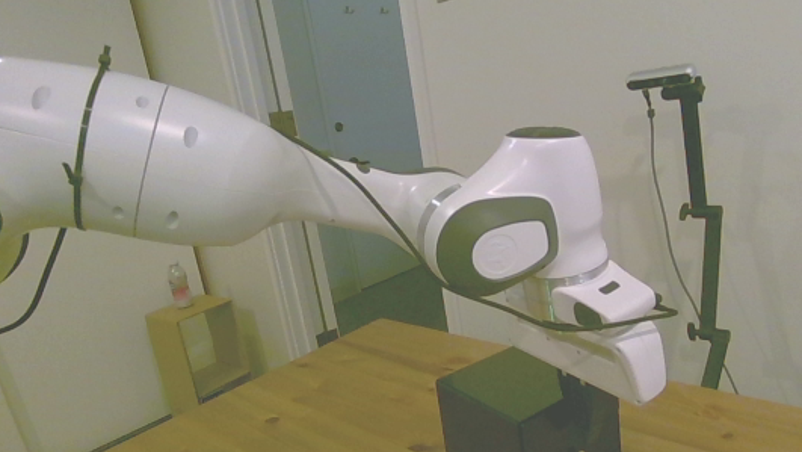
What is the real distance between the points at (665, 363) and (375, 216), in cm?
30.2
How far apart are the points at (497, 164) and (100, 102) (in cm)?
28.9
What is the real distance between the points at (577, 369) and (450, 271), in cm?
19.4
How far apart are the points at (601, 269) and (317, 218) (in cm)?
26.5
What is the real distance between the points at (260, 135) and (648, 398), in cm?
39.1
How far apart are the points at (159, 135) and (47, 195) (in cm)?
7.3
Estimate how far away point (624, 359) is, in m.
0.525
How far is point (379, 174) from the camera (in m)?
0.567
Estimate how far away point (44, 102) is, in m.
0.349
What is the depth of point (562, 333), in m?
0.602
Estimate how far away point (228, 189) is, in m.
0.393
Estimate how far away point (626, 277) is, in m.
0.558
